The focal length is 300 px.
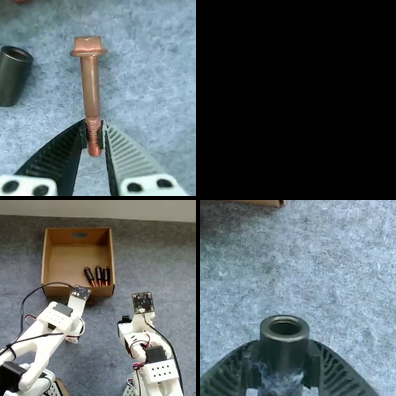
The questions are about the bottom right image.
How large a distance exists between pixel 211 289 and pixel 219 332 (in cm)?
2.7

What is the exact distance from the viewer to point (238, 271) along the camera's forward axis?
0.19 metres

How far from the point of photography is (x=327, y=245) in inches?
7.27

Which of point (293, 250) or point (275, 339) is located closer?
point (275, 339)

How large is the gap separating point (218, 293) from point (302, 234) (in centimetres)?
6.3

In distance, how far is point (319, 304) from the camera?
176 millimetres

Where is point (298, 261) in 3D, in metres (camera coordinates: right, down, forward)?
(0.000, -0.023, 0.184)

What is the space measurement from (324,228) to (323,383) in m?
0.11

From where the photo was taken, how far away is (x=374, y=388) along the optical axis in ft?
0.53

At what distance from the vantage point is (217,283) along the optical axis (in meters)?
0.19

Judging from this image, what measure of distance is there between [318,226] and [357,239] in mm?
26

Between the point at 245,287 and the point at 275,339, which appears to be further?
the point at 245,287

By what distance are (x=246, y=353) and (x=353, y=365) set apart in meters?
0.07

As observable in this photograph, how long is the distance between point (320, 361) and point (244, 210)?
0.13 metres

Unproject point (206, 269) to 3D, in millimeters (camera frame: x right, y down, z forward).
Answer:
(-56, -18, 190)

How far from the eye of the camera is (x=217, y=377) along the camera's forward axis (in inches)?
4.00

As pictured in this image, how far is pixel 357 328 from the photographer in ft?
0.56

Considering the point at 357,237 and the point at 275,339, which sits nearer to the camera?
the point at 275,339

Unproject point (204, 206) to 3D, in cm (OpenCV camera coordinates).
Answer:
(-6.1, -6.0, 20.1)

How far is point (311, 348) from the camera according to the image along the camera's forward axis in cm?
11.8

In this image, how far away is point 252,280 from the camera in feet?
0.61
